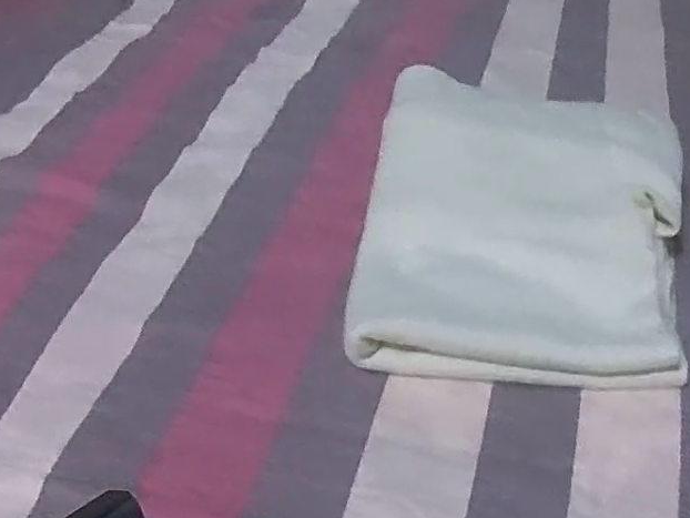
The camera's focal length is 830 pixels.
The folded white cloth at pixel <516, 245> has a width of 192 mm.
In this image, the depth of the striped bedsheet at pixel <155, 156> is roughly 598 mm.
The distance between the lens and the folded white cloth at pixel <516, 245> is 489 mm.
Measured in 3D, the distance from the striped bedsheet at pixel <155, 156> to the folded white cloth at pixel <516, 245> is 289 mm.
